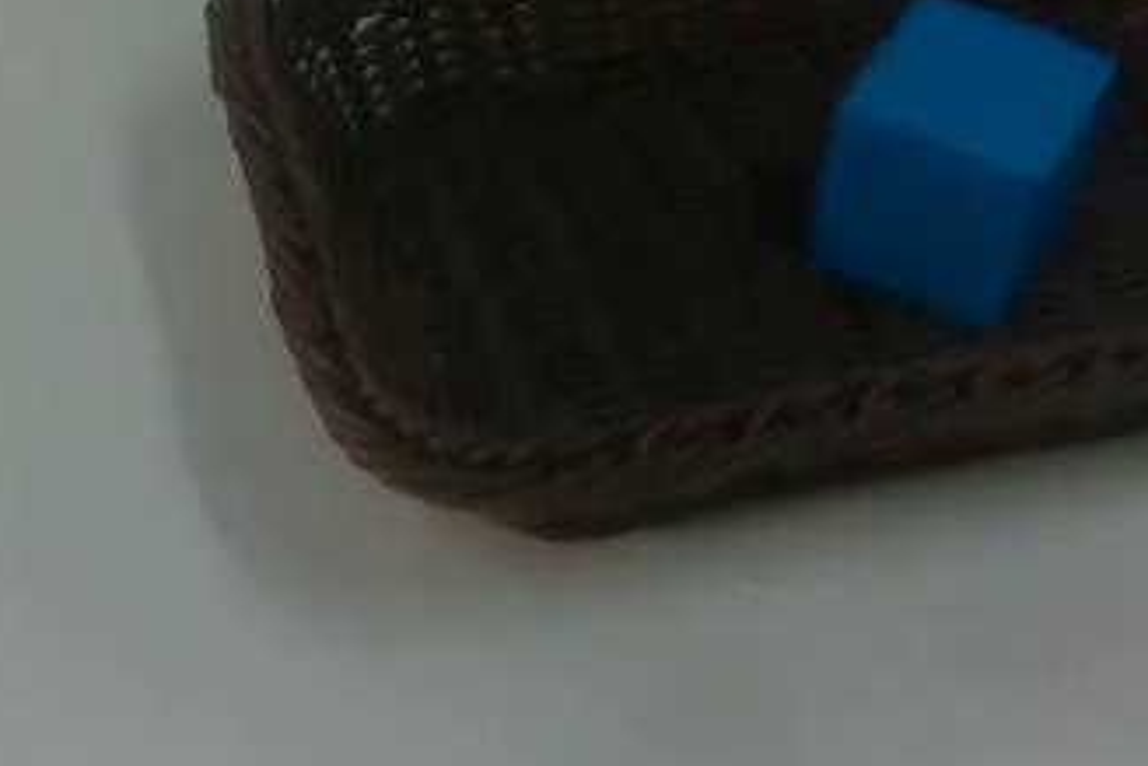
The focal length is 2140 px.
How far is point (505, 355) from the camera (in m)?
0.514
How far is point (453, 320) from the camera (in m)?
0.521
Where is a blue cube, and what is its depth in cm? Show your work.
Location: (967, 120)
Edge pixels: (901, 294), (1010, 17)
Size in pixels = √((1010 − 901)² + (294 − 17)²) = 298 px
Actual size ≈ 6.9 cm
Depth = focal length × actual size / size in pixels = 2140 × 6.9 / 298 = 49.6 cm
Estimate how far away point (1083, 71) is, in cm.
49.9
